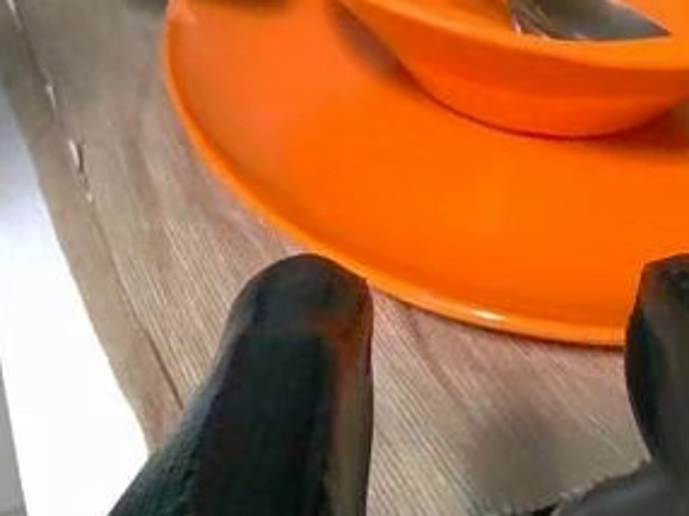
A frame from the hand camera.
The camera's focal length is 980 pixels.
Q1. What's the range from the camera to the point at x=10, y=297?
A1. 23.4 cm.

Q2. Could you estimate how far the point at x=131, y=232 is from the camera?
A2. 25.2 cm.

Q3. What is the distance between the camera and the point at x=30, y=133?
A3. 29.1 cm.

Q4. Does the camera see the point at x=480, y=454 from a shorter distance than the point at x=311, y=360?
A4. No.

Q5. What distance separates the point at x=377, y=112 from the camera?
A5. 28.6 cm.

